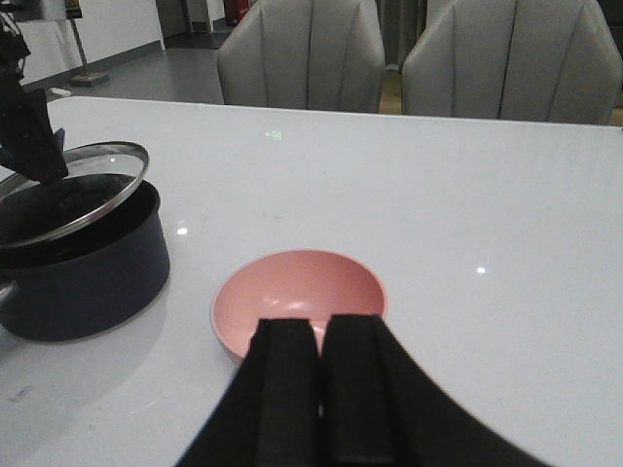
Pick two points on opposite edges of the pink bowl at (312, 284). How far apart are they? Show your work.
Physical span ≈ 13.5 cm
Opposite edges: (211, 314), (382, 286)
Span in the image = √((382 − 211)² + (314 − 286)²) = 173 px
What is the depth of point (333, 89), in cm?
133.6
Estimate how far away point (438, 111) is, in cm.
120.1
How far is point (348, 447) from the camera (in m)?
0.072
